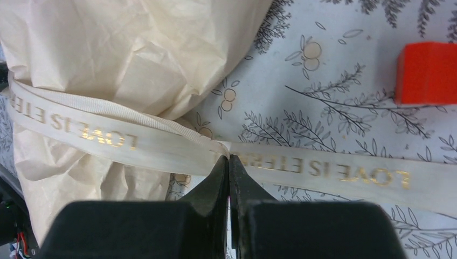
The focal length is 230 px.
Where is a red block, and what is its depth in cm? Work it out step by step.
Position in the image: (426, 86)
Edge pixels: (426, 42), (426, 103)
Apparent size = 103 - 42 = 61 px
Physical size ~ 2.5 cm
Distance from the camera = focal length * physical size / apparent size = 230 * 2.5 / 61 = 9.4 cm
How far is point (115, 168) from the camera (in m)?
0.152
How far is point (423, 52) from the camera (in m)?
0.094
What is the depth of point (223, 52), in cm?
12.0
